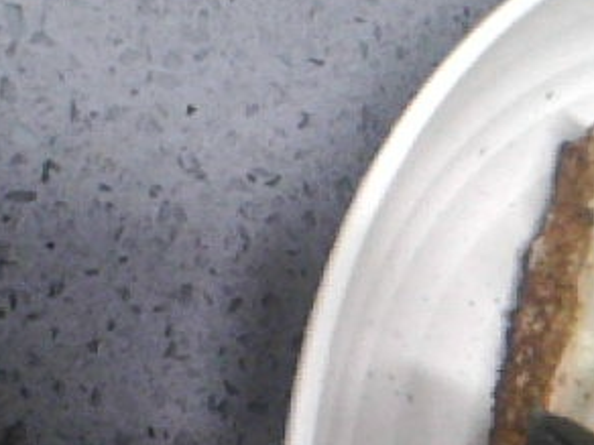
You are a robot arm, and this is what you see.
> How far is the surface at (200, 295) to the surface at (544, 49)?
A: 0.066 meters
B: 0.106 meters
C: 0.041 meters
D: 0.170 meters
A
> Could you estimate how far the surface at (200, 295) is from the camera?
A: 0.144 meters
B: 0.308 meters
A
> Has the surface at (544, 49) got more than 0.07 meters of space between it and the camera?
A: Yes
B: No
A
